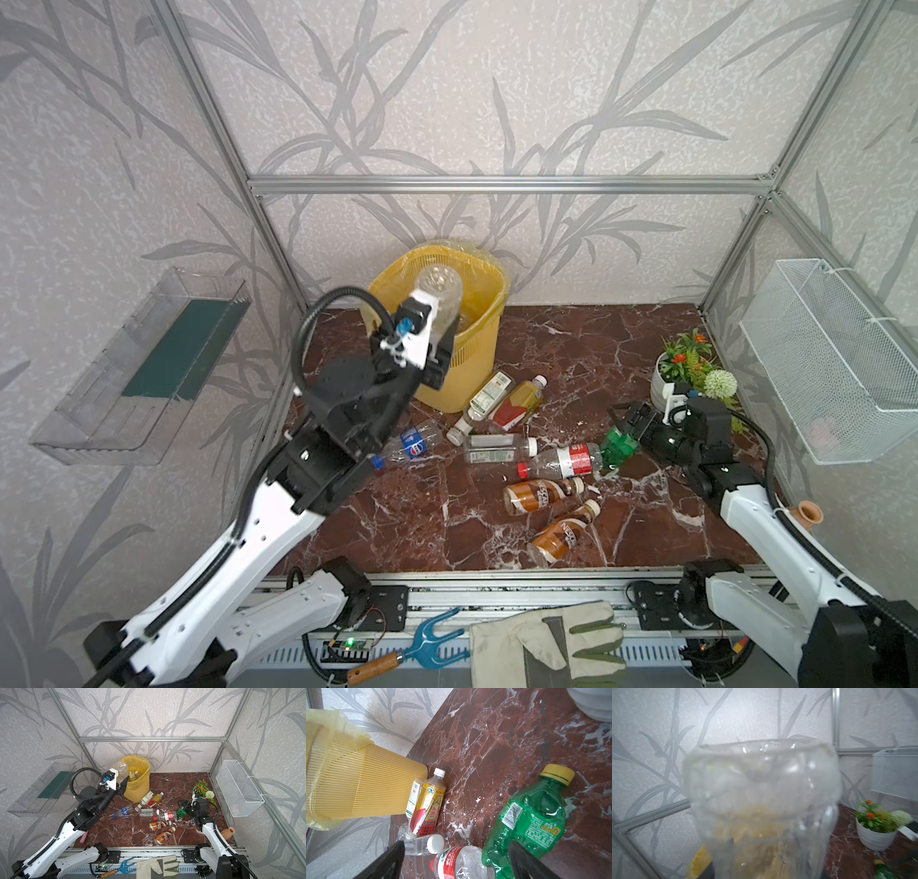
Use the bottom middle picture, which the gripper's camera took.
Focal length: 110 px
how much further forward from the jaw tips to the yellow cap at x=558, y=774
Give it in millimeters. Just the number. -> 57
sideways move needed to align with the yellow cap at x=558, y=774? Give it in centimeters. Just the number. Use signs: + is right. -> +12.5
